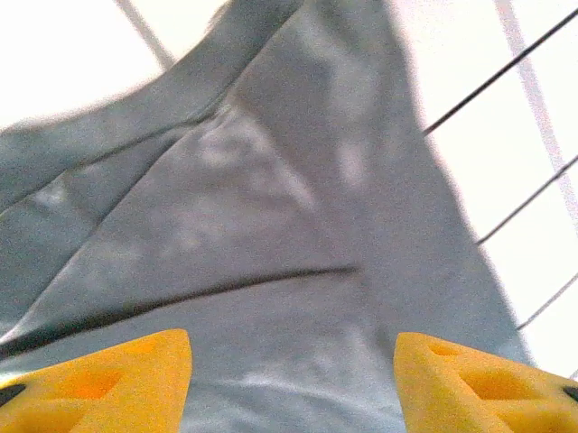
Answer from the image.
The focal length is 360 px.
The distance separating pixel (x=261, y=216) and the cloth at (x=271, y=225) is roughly 0.9cm.
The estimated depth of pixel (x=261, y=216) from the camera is 20.9cm.
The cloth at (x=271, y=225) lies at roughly 21.2cm from the camera.
